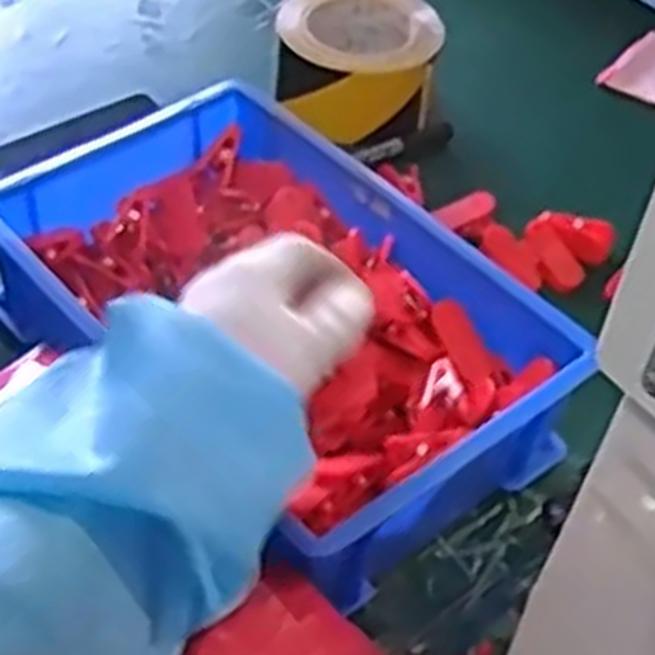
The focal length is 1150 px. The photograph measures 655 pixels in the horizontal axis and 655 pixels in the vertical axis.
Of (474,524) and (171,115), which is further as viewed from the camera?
(171,115)

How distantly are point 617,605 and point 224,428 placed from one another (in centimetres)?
16.1

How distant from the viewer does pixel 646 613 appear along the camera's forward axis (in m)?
0.424

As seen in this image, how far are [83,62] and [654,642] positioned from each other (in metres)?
0.661

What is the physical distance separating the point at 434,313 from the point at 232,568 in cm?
23.6

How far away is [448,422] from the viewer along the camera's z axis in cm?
58.4

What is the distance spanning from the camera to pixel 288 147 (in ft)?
2.362

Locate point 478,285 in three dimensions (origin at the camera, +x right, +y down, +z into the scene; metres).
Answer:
(0.084, -0.023, 0.655)

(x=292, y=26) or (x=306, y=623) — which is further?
(x=292, y=26)

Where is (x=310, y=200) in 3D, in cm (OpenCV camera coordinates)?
(-1.0, -7.6, 69.7)

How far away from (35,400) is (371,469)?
7.34 inches

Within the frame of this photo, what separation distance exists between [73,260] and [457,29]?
476mm

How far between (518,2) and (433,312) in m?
0.516

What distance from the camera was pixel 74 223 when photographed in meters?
0.693

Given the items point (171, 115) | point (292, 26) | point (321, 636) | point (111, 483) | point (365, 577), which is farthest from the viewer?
point (292, 26)

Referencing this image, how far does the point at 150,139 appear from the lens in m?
0.709

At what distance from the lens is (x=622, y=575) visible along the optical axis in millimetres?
425

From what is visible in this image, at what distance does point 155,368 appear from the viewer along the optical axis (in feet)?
1.454

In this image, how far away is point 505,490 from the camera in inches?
24.89

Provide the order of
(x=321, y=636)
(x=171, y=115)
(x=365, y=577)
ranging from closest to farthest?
(x=321, y=636) → (x=365, y=577) → (x=171, y=115)

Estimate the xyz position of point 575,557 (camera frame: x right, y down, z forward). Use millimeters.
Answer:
(94, 87, 442)

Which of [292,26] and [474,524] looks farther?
[292,26]

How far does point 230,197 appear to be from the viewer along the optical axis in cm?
71.0
